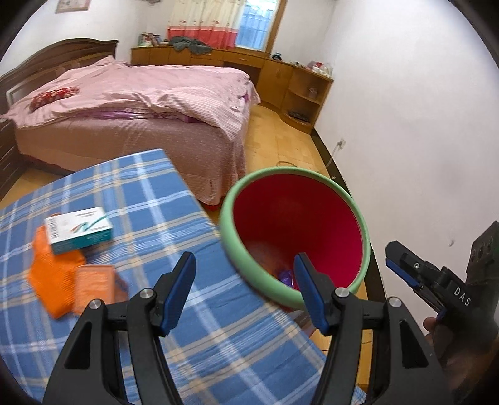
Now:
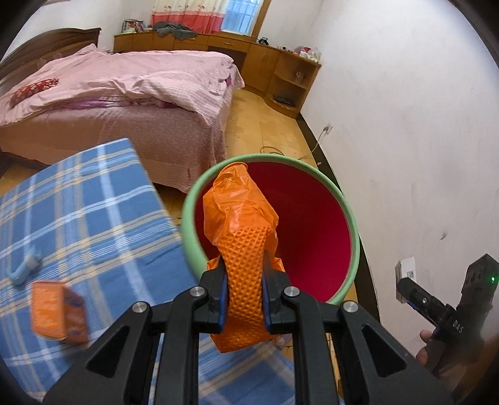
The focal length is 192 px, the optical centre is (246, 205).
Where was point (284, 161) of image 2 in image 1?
[305, 173]
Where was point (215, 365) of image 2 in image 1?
[248, 342]
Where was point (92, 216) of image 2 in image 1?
[135, 214]
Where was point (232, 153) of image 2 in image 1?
[250, 167]
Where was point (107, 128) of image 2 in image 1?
[132, 139]
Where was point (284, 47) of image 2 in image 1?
[297, 63]
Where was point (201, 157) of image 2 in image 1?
[223, 171]
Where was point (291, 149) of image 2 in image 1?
[306, 164]
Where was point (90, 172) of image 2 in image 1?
[129, 177]
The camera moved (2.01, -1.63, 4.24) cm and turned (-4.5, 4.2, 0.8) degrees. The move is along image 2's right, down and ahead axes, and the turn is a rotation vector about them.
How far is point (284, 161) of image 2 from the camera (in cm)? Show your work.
Same point in image 1: (305, 173)
Lens distortion: small
Corrected for the turn = (305, 173) rotated by (4.5, -4.2, -0.8) degrees = (290, 157)
Parallax in x = 290 - 284 = 6 px, too small to triangulate
Depth by eye ≈ 30.1 cm
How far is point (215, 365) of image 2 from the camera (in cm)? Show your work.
Same point in image 1: (248, 342)
Lens distortion: too large to triangulate
Depth by eye ≈ 12.5 cm
